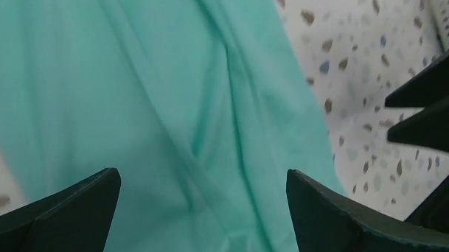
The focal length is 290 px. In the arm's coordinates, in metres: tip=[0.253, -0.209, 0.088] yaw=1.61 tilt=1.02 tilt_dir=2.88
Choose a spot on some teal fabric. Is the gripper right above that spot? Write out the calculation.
Teal fabric: pixel (147, 63)
Going straight down, the gripper lands at: (159, 170)
Offset right in the picture ≈ -0.013 m
Offset up in the picture ≈ 0.082 m
Picture right, in the arm's axes = (cos(yaw), sin(yaw)) = (cos(1.61), sin(1.61)) = (-0.039, 0.999)
Picture up, in the arm's axes = (-sin(yaw), cos(yaw)) = (-0.999, -0.039)
Move = offset right * picture right + offset up * picture up = -0.013 * (-0.039, 0.999) + 0.082 * (-0.999, -0.039) = (-0.081, -0.016) m
Target = tip + move = (0.253, -0.209) + (-0.081, -0.016) = (0.172, -0.225) m
Distance to move = sqrt((-0.081)^2 + (-0.016)^2) = 0.083 m
Lined up (within 0.02 m)? 0.083 >= 0.02, so no
